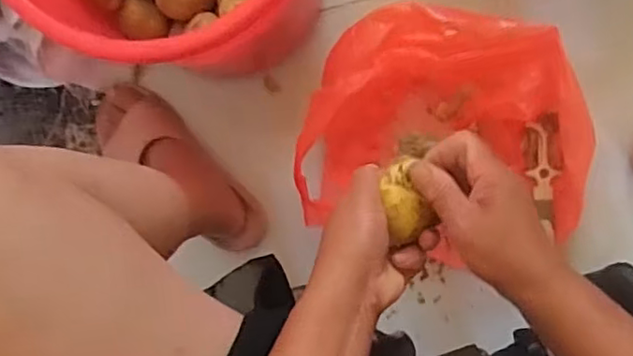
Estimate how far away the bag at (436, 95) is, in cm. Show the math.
Endpoints: (296, 142), (595, 142)
Real span ≈ 33.4 cm
Apparent span = 595 − 296 = 299 px
Focal length ≈ 620 px
Distance from the camera = focal length × real span / apparent span = 620 × 33.4 / 299 = 69.3 cm
